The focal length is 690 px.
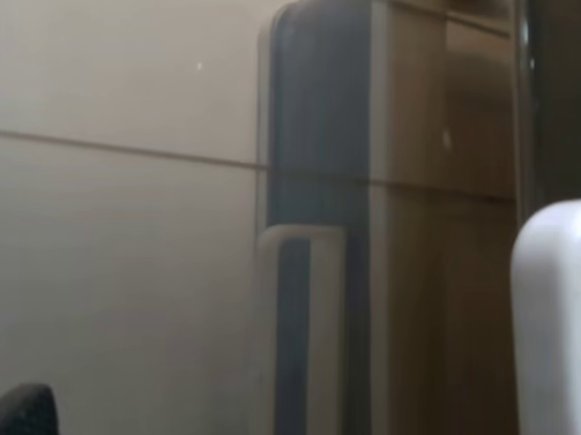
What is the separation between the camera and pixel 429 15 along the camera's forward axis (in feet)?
0.843

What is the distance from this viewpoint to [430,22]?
10.12 inches

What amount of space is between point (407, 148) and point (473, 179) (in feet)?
0.103

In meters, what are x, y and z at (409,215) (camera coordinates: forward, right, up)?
(0.251, 0.043, 0.001)

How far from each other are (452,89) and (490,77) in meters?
0.020

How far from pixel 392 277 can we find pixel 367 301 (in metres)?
0.013

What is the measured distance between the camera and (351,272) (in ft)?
0.834

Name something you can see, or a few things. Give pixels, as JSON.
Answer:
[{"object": "handle", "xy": [548, 335]}]

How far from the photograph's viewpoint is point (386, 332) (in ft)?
0.812

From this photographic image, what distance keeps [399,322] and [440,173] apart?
0.057 meters

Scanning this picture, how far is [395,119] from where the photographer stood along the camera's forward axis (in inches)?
9.85

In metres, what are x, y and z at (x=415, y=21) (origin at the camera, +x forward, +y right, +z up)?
(0.255, 0.046, 0.072)

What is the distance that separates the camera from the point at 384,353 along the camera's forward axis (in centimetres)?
24.7

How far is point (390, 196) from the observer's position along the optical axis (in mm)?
250

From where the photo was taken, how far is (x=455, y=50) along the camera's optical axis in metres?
0.262
